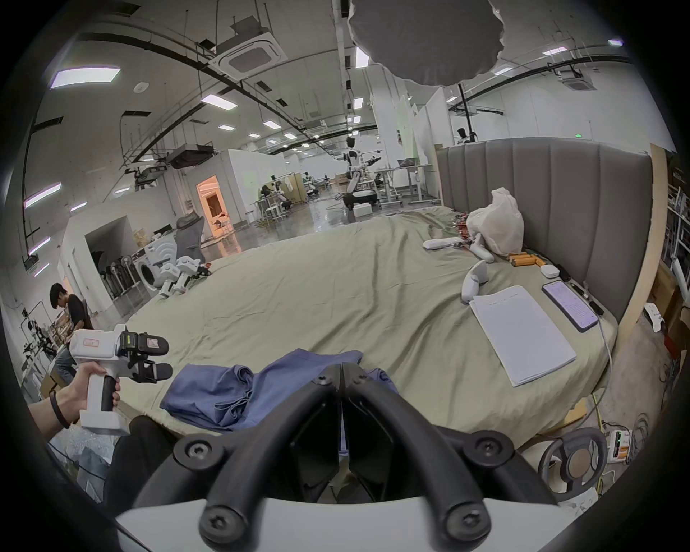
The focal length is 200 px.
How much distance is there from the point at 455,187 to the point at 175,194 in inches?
328.86

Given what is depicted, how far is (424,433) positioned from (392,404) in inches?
0.72

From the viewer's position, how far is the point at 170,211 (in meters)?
5.294

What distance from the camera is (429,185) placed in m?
3.670

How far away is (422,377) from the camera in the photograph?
0.905 ft

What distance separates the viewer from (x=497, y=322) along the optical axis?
31.1cm

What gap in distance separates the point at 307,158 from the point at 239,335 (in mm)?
7482

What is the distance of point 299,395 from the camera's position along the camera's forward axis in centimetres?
7.1

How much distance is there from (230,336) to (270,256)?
606 mm

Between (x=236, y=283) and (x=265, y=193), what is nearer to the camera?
(x=236, y=283)

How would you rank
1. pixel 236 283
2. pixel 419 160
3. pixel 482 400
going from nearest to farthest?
pixel 482 400
pixel 236 283
pixel 419 160

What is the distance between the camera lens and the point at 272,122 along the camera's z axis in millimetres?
5591

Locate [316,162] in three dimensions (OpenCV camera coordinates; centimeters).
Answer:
(-101.5, -400.2, 646.3)

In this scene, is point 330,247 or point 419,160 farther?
point 419,160

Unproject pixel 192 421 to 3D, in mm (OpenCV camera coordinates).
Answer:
(-261, 247, 224)

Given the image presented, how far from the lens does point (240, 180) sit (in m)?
5.865

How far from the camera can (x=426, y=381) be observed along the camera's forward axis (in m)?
0.269

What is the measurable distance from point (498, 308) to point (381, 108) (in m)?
6.390

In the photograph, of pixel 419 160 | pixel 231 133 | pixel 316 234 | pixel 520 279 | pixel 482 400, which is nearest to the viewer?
pixel 482 400

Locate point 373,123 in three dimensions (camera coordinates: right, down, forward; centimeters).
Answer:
(96.7, -537.2, 582.3)

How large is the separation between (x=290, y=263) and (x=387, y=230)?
46.3cm

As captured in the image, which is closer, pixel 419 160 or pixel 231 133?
pixel 419 160

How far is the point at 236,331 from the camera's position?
48.7 centimetres
